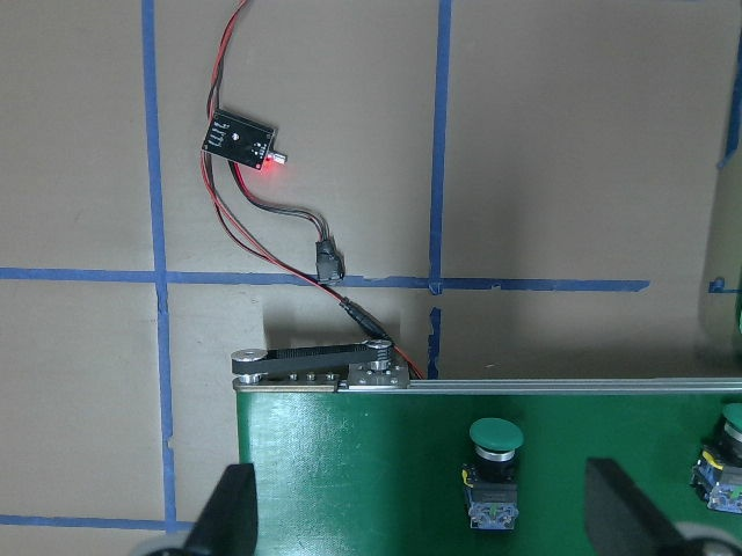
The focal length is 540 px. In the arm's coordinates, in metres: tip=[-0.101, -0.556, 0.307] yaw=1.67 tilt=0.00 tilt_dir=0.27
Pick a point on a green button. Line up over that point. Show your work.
Green button: at (490, 433)
Spot straight below the gripper: (390, 303)
Error right in the image ~ 0.071 m
Error up in the image ~ -0.087 m
Image right, in the arm's axes = (cos(yaw), sin(yaw)) = (cos(1.67), sin(1.67)) = (-0.099, 0.995)
Image up, in the arm's axes = (-sin(yaw), cos(yaw)) = (-0.995, -0.099)
Move = error right * image right + error up * image up = 0.071 * (-0.099, 0.995) + (-0.087) * (-0.995, -0.099) = (0.080, 0.079) m
New position = tip + move = (-0.101, -0.556) + (0.080, 0.079) = (-0.021, -0.477) m
Length of the move = sqrt(0.080**2 + 0.079**2) = 0.112 m
Lined up already (within 0.02 m)? 0.112 >= 0.02, so no
